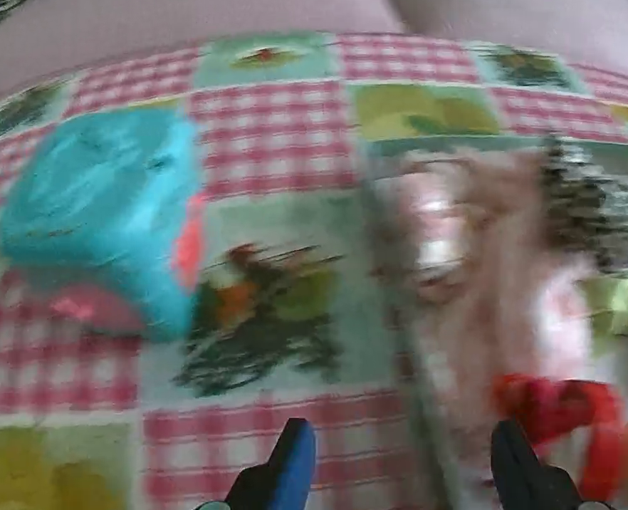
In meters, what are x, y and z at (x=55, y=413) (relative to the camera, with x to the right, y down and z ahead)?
(-0.137, 0.073, 0.186)

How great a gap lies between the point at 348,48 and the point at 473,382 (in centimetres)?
31.8

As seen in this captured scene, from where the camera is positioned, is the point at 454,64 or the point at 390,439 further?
the point at 454,64

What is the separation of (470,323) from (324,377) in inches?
2.80

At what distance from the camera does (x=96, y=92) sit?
34.5 centimetres

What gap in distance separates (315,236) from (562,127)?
0.758 feet

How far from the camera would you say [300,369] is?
19.8cm

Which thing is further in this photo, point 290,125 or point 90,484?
point 290,125

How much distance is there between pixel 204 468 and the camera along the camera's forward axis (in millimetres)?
171

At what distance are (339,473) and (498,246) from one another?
0.126 meters

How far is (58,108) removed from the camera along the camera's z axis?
338 millimetres

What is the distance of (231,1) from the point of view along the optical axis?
46.0 centimetres

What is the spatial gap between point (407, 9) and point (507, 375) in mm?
523

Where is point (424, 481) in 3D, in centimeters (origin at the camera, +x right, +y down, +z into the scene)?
(4.5, 9.6, 16.4)

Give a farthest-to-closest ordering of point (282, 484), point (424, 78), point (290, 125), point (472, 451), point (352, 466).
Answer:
1. point (424, 78)
2. point (290, 125)
3. point (352, 466)
4. point (472, 451)
5. point (282, 484)

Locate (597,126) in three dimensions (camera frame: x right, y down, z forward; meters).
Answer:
(0.240, -0.124, 0.314)

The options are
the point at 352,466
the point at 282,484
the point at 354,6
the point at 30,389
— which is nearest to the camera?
the point at 282,484

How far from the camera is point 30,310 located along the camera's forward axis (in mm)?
222

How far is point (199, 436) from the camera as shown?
18.0 centimetres

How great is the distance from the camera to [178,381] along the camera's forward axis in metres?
0.196

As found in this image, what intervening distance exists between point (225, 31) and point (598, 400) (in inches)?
17.71

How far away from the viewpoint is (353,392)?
19.0 centimetres

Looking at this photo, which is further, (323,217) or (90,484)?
(323,217)
